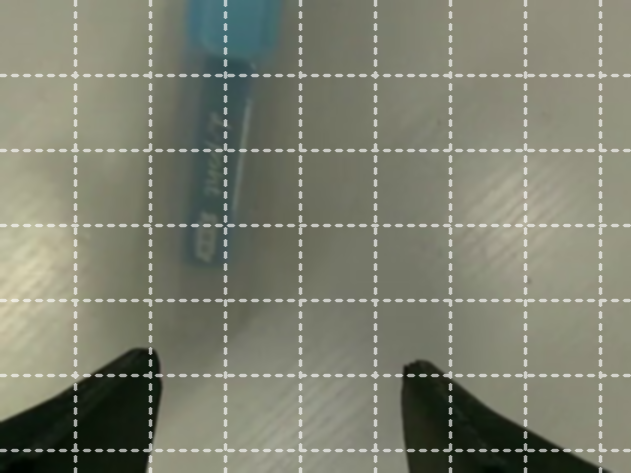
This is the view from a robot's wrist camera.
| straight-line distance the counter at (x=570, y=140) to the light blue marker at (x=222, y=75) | 110 millimetres |
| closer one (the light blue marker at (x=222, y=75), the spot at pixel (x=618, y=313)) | the light blue marker at (x=222, y=75) |
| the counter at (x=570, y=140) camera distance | 207 millimetres |
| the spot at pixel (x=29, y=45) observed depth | 171 millimetres |
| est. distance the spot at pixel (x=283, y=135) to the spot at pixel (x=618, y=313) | 128 millimetres |
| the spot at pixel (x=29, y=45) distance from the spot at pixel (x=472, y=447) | 148 millimetres |
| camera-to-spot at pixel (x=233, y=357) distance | 195 millimetres |
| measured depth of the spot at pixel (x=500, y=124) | 201 millimetres |
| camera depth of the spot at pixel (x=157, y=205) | 184 millimetres |
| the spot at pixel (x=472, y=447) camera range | 89 millimetres |
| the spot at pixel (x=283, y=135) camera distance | 188 millimetres |
